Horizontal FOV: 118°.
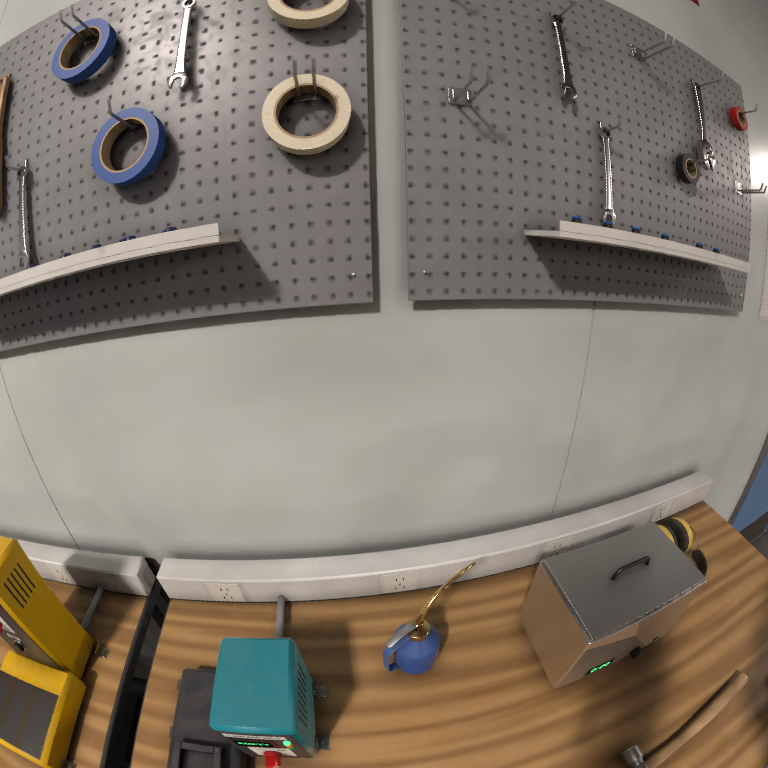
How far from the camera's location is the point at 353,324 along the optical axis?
542 millimetres

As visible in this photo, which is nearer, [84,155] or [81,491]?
[84,155]

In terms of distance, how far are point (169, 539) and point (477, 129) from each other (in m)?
0.932

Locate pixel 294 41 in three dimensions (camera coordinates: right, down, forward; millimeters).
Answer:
(-124, -474, 349)

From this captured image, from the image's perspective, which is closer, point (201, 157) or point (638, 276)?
point (201, 157)

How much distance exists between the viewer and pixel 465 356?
587mm

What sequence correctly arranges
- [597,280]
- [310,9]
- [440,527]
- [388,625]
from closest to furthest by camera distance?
1. [310,9]
2. [597,280]
3. [388,625]
4. [440,527]

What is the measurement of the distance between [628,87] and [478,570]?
0.988 metres

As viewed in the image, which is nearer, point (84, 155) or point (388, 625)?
point (84, 155)

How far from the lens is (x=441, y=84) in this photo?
15.83 inches

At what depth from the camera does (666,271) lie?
558 mm

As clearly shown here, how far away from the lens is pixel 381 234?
49.8cm

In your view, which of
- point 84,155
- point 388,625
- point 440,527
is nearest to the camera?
point 84,155

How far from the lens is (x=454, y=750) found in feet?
1.175

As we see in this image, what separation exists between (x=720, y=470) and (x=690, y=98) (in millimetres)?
1136

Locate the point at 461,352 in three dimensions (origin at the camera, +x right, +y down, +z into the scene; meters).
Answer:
(0.124, -0.050, 0.584)

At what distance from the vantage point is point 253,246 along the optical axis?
45.8 centimetres

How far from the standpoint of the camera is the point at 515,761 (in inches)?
12.72

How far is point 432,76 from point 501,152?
0.151 meters

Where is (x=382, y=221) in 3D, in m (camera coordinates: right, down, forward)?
(-0.002, -0.229, 0.492)

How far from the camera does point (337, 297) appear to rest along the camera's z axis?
0.502 meters

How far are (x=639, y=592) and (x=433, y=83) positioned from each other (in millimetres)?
810

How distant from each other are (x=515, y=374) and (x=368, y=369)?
254 mm
